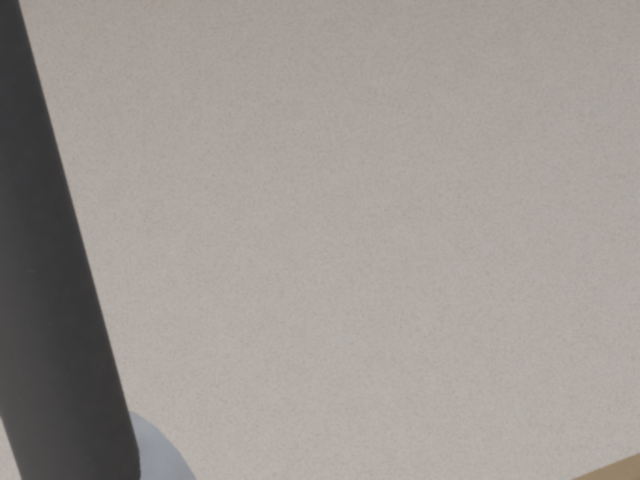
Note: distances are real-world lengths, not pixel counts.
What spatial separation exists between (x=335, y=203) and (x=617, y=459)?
0.646 meters

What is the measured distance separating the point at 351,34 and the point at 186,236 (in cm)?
57.1

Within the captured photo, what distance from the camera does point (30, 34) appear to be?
2.970 metres

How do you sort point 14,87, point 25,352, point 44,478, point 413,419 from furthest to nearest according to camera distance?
point 413,419, point 44,478, point 25,352, point 14,87

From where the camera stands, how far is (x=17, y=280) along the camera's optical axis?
1.917ft

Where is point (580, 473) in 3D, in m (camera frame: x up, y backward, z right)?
(-0.287, -2.082, 0.320)

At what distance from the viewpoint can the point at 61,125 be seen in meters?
2.749

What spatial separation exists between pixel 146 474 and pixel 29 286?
0.118m

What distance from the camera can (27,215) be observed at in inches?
22.51

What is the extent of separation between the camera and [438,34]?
112.55 inches

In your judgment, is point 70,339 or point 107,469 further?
point 107,469

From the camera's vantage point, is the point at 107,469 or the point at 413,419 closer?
the point at 107,469

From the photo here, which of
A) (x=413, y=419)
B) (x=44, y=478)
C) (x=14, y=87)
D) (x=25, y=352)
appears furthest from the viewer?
(x=413, y=419)

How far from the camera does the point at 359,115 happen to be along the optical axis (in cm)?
269.9

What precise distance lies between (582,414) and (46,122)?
1.665 meters

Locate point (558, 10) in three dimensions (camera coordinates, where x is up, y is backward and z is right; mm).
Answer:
(391, -2884, 406)

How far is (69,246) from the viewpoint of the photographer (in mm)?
593

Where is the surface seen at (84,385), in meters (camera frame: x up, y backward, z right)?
(-0.053, -0.622, -0.086)

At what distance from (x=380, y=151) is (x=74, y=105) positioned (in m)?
0.533

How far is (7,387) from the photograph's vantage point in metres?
0.618

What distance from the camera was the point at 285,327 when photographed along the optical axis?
91.78 inches

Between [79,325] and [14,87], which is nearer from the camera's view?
[14,87]

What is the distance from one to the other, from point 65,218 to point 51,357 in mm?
54
